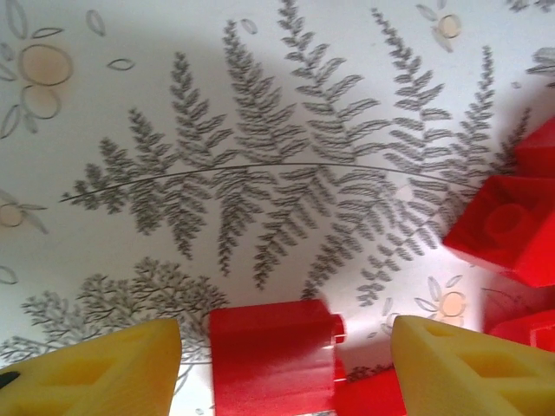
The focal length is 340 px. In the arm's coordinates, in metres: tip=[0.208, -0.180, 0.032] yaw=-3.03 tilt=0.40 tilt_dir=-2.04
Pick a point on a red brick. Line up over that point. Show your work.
Red brick: pixel (272, 360)
Spot straight below the gripper: (277, 313)
Gap right in the picture ≈ -0.002 m
Gap up in the picture ≈ -0.013 m
Picture right, in the arm's axes = (cos(yaw), sin(yaw)) = (cos(-3.03), sin(-3.03)) = (-0.994, -0.111)
Picture up, in the arm's axes = (-sin(yaw), cos(yaw)) = (0.111, -0.994)
Move = gap right * picture right + gap up * picture up = -0.002 * (-0.994, -0.111) + (-0.013) * (0.111, -0.994) = (0.001, 0.013) m
Target = tip + move = (0.208, -0.180) + (0.001, 0.013) = (0.209, -0.167) m
Length of the move = sqrt(0.001^2 + 0.013^2) = 0.013 m
Lined up to begin with (within 0.02 m)? 0.013 < 0.02, so yes
